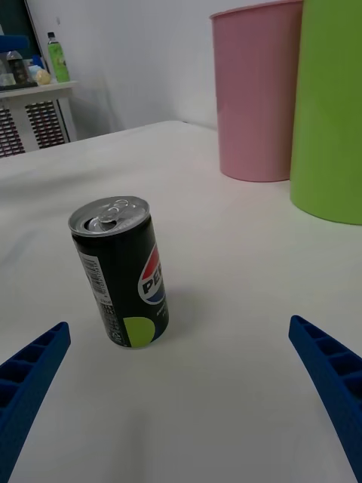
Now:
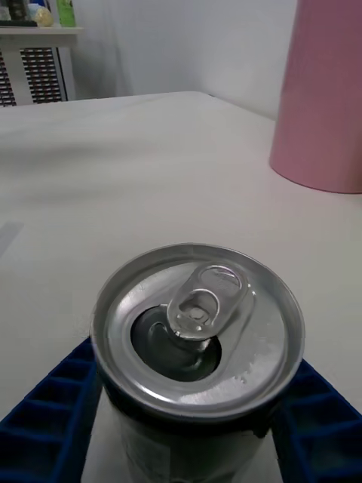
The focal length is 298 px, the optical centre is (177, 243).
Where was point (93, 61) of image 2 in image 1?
[88, 106]
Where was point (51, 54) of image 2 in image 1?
[52, 105]
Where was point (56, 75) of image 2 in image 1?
[58, 122]
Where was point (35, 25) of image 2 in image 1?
[36, 85]
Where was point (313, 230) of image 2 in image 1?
[242, 208]
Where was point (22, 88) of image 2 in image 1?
[29, 138]
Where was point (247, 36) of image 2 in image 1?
[203, 73]
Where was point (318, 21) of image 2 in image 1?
[224, 68]
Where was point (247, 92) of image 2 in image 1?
[211, 116]
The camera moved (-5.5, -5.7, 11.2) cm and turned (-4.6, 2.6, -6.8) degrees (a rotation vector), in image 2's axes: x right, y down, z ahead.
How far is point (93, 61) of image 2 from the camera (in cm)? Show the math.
In image 1: (88, 106)
Lens distortion: small
Without the rotation = (88, 106) rotated by (4.6, -2.6, 6.8) degrees = (88, 63)
Shift in x = 88 - 93 = -5 px, too small to triangulate
Estimated depth ≈ 153.8 cm
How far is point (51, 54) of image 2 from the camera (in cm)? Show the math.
In image 1: (52, 105)
Lens distortion: too large to triangulate
Estimated depth ≈ 206.2 cm
